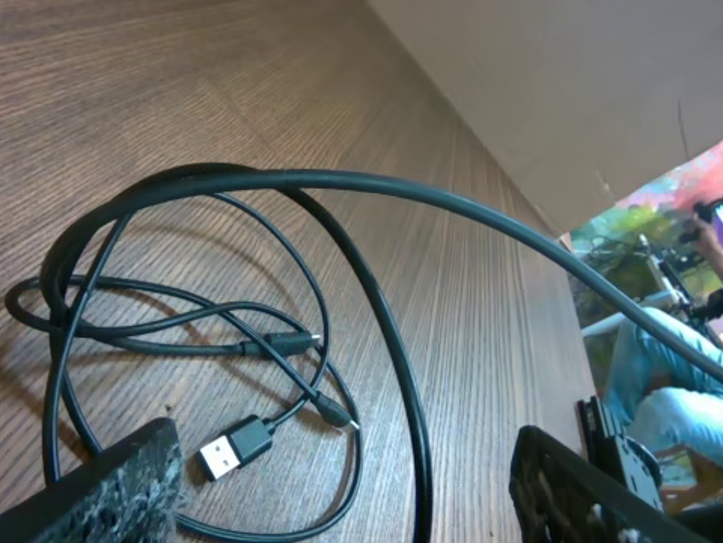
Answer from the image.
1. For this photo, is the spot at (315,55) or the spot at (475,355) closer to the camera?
the spot at (475,355)
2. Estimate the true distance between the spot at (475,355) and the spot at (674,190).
246.4 cm
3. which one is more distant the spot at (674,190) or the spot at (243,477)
the spot at (674,190)
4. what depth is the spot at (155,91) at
25.5 cm
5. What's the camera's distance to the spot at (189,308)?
20.3 cm
